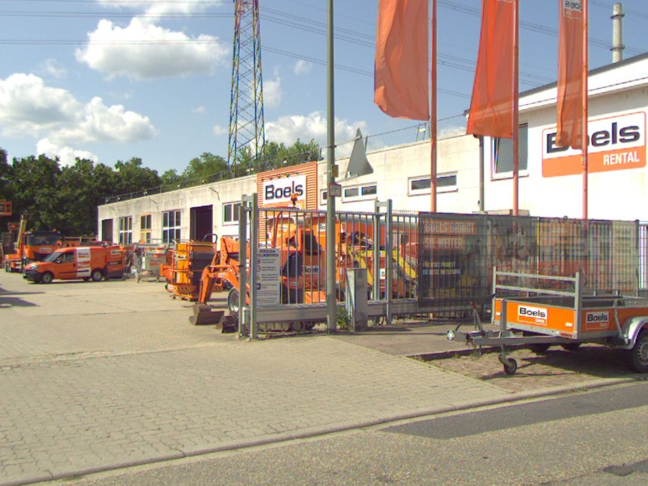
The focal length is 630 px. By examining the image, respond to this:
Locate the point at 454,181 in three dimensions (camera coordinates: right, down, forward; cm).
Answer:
(455, -210, 2280)

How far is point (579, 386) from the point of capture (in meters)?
8.21

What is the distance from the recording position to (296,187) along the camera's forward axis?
30.7 meters

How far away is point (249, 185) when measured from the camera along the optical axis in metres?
34.4

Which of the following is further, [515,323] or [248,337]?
[248,337]

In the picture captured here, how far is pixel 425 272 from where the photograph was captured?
12332mm

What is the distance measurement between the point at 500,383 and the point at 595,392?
3.52 feet

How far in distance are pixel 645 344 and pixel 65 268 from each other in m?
29.5

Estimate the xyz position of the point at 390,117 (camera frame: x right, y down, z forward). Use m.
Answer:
(1.31, -2.44, 12.87)

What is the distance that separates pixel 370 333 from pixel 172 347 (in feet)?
11.2

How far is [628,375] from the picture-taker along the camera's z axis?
8852 millimetres

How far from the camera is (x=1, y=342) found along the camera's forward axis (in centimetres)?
1124

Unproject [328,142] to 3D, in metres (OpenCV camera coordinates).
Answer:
(0.05, -1.58, 10.41)

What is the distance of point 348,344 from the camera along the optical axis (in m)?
9.96

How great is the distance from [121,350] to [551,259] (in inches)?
367

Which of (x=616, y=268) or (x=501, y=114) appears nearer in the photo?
(x=501, y=114)

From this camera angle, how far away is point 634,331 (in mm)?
8806

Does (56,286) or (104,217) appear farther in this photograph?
(104,217)

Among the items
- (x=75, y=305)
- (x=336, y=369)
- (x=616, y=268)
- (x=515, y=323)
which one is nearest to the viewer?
(x=336, y=369)

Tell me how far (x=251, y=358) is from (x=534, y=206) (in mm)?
13292

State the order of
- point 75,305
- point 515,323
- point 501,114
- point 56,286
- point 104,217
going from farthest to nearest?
1. point 104,217
2. point 56,286
3. point 75,305
4. point 501,114
5. point 515,323

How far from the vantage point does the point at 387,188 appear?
2555 centimetres

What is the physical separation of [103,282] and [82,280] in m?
1.72
